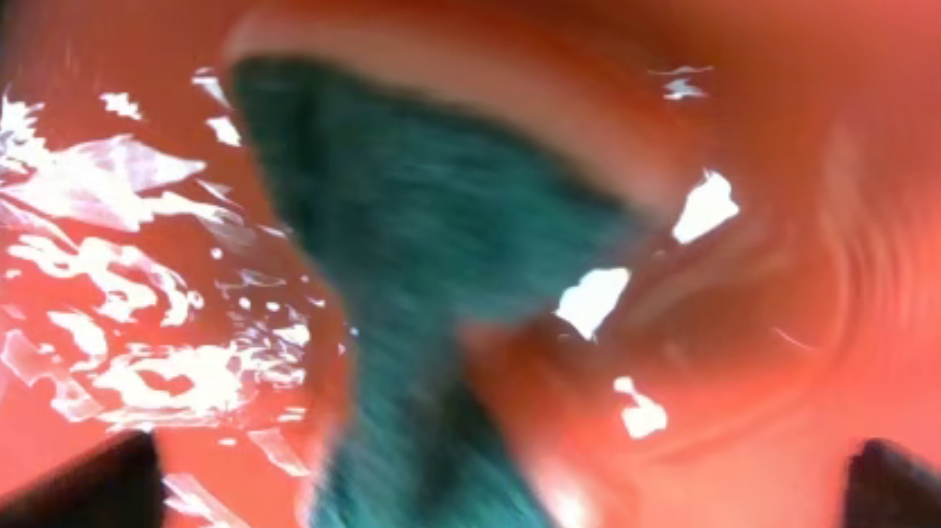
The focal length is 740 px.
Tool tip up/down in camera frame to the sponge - down
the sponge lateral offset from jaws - left: 0.01 metres
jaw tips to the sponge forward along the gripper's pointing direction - 0.01 metres
